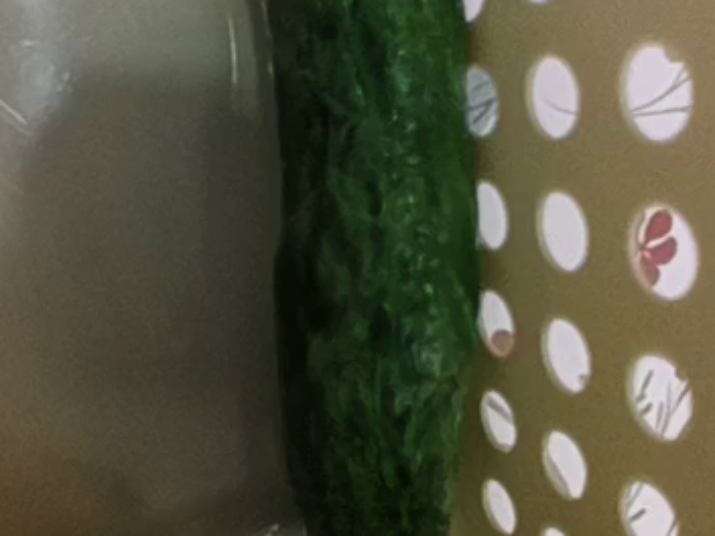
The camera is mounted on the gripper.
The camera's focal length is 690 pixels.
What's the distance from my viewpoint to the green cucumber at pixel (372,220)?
7.5 centimetres
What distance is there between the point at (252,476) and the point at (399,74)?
6.8 centimetres
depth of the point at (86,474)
9.8 centimetres
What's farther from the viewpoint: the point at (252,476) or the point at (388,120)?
the point at (252,476)
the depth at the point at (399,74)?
7.4 centimetres
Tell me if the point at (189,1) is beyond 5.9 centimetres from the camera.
yes
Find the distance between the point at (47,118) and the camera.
8.7 centimetres
